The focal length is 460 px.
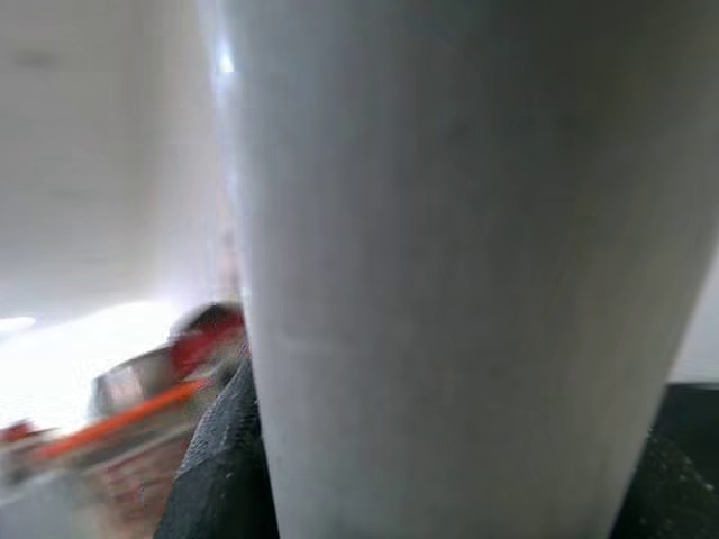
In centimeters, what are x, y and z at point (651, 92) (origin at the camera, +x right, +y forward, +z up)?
(2.7, 4.1, 1.6)

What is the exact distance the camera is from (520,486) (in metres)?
0.058

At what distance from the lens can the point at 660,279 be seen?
0.050 m

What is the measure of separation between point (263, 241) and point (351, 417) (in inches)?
0.96

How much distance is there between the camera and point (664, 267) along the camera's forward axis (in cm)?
4.9

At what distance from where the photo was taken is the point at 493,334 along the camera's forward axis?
0.048 meters

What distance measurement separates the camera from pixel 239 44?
0.049 meters

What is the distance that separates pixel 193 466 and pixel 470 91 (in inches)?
2.33

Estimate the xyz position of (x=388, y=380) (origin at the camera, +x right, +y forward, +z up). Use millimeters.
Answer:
(3, 53, -13)

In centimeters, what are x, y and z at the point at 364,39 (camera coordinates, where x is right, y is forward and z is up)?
(0.0, 4.3, 2.1)

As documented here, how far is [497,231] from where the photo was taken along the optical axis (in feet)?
0.146

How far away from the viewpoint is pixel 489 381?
5.1 cm

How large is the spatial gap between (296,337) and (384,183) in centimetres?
2.4

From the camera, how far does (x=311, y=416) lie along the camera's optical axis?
0.060 metres

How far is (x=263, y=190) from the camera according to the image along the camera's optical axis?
0.054 m

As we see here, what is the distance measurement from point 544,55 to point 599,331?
0.029 meters

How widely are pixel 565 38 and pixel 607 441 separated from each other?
4.9cm
